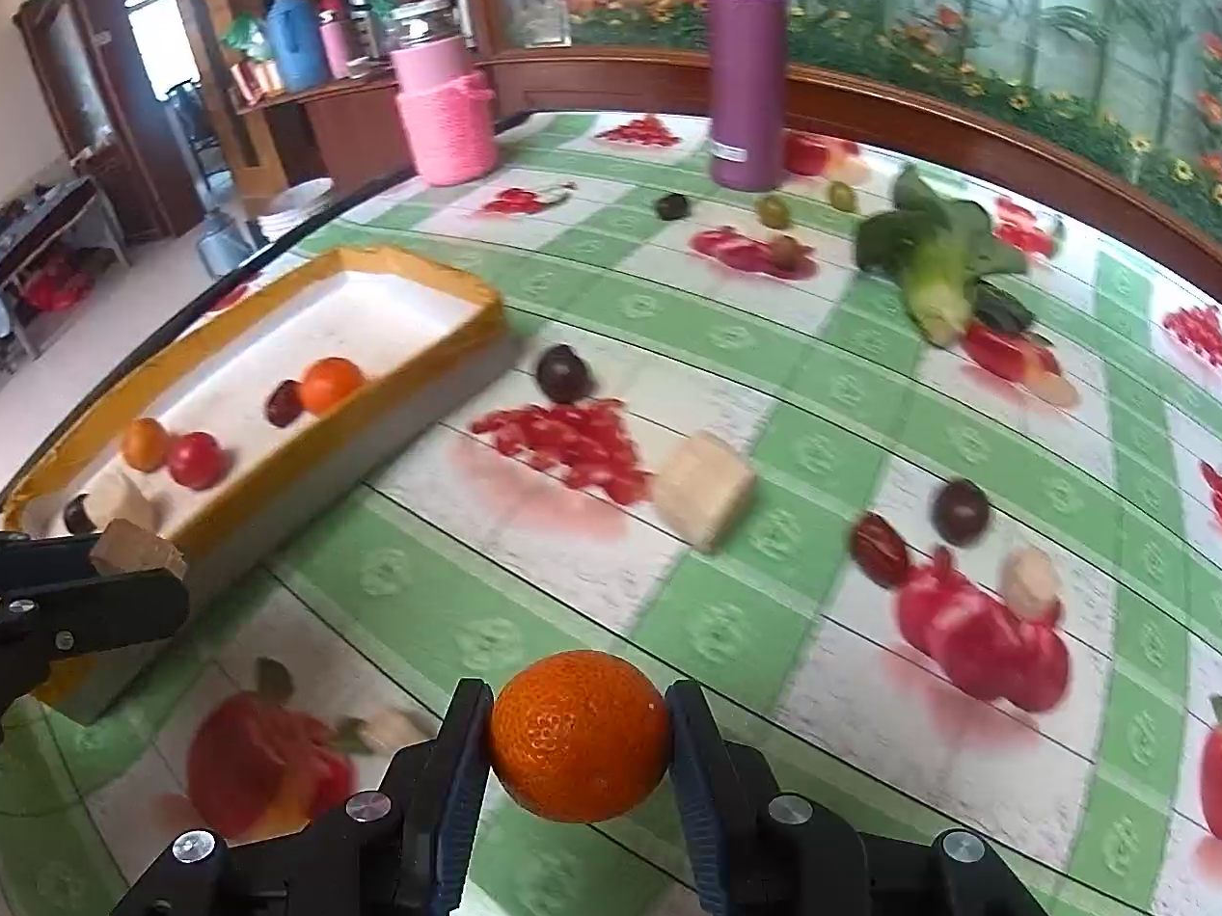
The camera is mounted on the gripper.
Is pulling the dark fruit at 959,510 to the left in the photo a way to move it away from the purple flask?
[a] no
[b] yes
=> [a] no
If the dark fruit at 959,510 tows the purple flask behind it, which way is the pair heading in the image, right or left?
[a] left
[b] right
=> [b] right
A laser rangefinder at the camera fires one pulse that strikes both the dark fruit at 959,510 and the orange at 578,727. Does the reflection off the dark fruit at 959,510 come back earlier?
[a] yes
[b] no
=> [b] no
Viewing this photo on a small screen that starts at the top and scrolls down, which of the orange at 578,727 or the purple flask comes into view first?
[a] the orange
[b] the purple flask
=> [b] the purple flask
